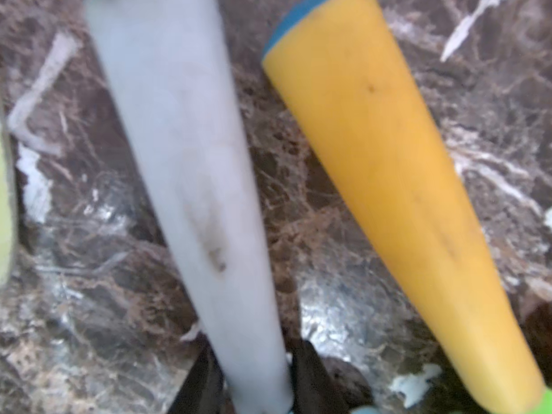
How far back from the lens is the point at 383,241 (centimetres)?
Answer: The distance between the lens and the point at 383,241 is 7.0 centimetres.
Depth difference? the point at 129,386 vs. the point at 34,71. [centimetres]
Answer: From the camera, the point at 129,386 is more distant than the point at 34,71 by 3.2 centimetres.
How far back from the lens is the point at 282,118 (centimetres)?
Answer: Along the camera's viewing axis, the point at 282,118 is 8.0 centimetres out.
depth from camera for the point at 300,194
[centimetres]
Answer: Measured from the camera, the point at 300,194 is 8.8 centimetres away.
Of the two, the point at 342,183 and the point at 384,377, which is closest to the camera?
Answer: Between the point at 342,183 and the point at 384,377, the one closer to the camera is the point at 342,183.
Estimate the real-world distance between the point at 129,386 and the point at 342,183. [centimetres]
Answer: Measured point to point, the point at 129,386 and the point at 342,183 are 9.4 centimetres apart.
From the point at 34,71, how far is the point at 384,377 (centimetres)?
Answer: The point at 34,71 and the point at 384,377 sit about 13.8 centimetres from each other.
